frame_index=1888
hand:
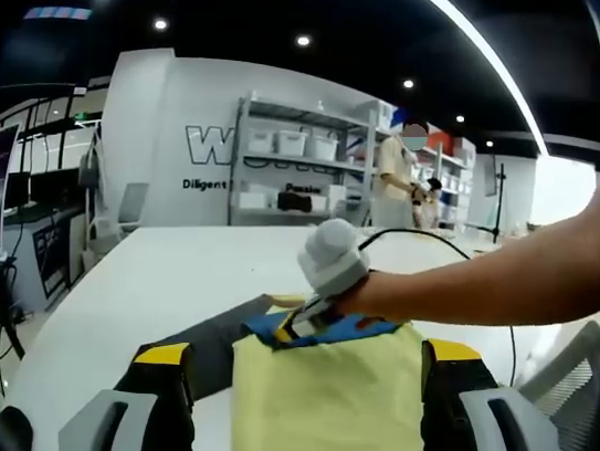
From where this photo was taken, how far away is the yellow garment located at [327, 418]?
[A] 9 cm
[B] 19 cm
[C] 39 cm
B

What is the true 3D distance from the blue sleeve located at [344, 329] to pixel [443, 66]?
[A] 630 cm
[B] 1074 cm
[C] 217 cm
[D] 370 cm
D

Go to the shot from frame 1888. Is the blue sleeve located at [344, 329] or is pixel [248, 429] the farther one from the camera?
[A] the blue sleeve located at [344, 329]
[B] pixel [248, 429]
A

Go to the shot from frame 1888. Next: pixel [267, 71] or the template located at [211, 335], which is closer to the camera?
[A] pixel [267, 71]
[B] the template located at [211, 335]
B

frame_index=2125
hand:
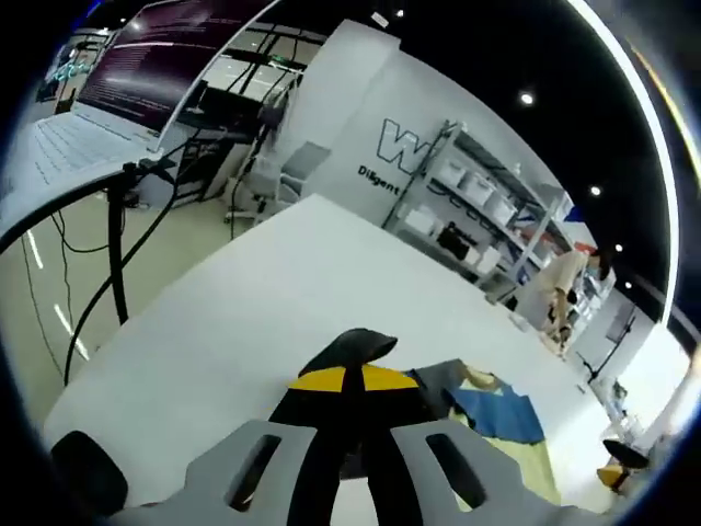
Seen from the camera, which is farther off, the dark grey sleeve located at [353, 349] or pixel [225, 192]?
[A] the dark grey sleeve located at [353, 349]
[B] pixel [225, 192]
B

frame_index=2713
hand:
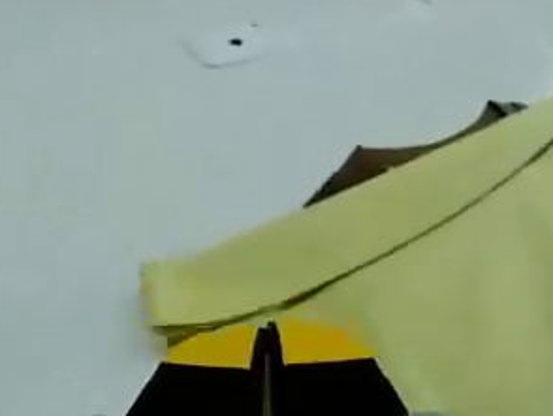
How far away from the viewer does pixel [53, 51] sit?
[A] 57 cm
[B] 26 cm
B

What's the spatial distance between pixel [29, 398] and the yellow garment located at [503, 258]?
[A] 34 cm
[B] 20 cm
B

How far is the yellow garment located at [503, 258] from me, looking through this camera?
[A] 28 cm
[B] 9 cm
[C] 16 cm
C

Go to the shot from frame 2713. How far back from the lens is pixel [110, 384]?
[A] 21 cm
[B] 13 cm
B

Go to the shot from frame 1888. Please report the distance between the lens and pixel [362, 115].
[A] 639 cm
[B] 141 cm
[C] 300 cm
C

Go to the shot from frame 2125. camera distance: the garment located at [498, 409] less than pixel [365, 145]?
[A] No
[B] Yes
B

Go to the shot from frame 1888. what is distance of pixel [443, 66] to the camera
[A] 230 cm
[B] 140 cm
A

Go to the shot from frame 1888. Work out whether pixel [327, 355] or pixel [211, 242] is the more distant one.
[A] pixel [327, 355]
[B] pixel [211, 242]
B

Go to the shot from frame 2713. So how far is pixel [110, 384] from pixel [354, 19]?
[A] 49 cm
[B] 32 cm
B

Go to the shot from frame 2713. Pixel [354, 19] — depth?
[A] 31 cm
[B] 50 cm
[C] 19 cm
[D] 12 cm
A

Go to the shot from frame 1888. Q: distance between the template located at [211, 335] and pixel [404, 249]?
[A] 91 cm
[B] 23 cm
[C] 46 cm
A

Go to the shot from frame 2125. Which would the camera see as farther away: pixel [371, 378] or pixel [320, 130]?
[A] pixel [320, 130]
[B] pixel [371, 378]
A

